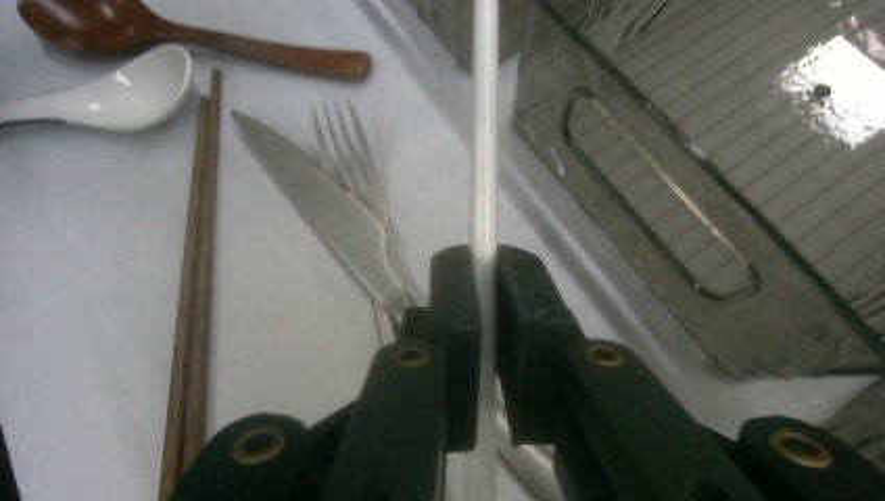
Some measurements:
Is the white stick or the wooden spoon at x=99, y=26 the nearer one?
The white stick.
Ignore everything else; how wide is the knife at x=351, y=232? Roughly is fine.
Around 2 centimetres.
Nearer to camera: the white spoon at x=128, y=101, or the knife at x=351, y=232?
The knife.
